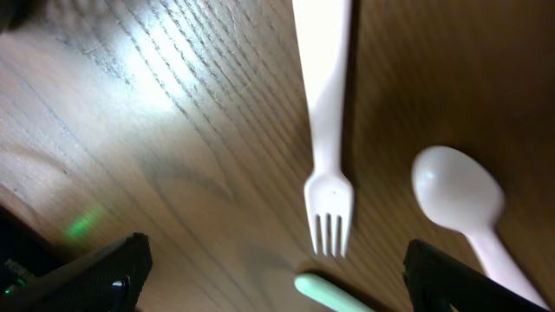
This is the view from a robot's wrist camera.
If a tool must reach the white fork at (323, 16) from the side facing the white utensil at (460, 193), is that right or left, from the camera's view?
right

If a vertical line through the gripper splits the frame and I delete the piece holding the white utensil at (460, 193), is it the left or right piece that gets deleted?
right

